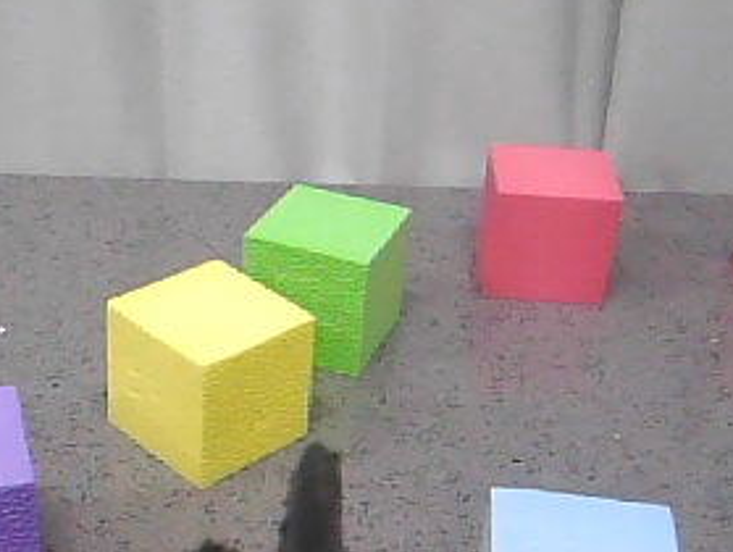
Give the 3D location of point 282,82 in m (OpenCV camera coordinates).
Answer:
(-0.049, -0.111, 0.748)

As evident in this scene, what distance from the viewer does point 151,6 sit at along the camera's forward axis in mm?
722

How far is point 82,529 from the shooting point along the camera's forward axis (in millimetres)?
483

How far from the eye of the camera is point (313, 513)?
0.405 feet

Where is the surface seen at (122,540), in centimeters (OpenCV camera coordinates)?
(-9.3, 10.0, 47.9)

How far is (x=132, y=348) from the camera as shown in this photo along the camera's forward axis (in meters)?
0.51

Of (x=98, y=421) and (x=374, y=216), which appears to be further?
(x=374, y=216)

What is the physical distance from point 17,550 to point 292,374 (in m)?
0.14

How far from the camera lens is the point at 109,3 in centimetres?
71.9

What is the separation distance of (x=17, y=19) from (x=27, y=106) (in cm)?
5.0

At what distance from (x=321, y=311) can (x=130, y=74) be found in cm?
23.7

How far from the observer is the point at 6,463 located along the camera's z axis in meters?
0.42

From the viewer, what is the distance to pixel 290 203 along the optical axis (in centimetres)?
60.6

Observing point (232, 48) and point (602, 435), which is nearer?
point (602, 435)

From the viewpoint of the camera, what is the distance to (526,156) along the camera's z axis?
2.219 ft

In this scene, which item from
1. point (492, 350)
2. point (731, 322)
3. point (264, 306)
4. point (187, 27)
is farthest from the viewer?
point (187, 27)

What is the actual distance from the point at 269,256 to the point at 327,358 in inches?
2.20

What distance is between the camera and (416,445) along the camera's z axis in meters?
0.55

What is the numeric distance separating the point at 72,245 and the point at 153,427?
0.19 meters

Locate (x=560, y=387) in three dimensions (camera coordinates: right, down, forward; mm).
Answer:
(89, 52, 598)

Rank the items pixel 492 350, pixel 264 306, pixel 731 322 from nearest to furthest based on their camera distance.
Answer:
pixel 264 306
pixel 492 350
pixel 731 322

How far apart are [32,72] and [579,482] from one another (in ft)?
1.30

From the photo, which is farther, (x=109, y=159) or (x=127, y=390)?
(x=109, y=159)
